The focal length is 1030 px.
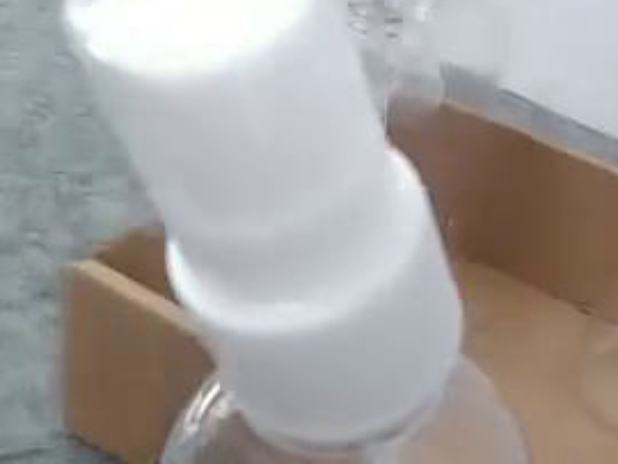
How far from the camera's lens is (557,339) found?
375mm

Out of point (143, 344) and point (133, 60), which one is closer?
point (133, 60)

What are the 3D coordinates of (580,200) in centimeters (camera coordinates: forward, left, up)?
(36.5, -9.7, 1.2)

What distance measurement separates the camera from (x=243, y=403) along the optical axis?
0.291ft

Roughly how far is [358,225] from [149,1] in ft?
0.07

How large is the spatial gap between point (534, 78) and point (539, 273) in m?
0.19

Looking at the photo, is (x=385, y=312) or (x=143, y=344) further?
(x=143, y=344)

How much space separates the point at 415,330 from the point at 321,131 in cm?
2.1

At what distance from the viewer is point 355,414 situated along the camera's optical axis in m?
0.09

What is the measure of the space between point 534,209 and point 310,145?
32.0cm

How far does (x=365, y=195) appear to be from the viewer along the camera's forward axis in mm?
76

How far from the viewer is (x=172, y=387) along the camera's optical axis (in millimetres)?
244

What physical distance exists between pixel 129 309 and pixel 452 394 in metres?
0.15

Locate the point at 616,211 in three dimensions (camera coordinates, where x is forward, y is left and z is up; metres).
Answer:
(0.356, -0.108, 0.007)

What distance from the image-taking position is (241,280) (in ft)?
0.25

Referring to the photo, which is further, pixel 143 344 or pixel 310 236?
pixel 143 344

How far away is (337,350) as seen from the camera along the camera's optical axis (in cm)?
8.0

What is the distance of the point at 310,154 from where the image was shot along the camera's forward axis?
0.232 feet

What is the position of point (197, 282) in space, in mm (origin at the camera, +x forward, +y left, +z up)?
(79, 8, -4)

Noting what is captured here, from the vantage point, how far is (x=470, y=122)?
37.2 centimetres
